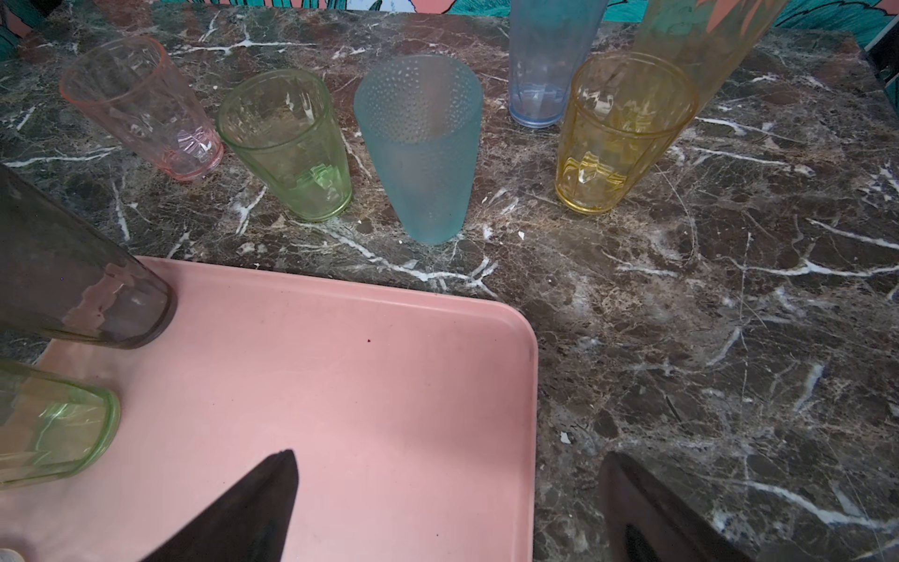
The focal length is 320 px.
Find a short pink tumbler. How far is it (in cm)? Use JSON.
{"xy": [141, 107], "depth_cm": 26.5}
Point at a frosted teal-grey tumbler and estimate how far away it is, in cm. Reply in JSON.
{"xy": [420, 151], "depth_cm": 18.5}
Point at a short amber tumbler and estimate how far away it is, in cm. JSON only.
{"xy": [623, 131], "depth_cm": 20.6}
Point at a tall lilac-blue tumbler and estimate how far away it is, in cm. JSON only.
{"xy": [549, 63], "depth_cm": 27.9}
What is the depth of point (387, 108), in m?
0.217
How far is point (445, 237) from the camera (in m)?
0.276
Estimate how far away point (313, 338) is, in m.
0.253
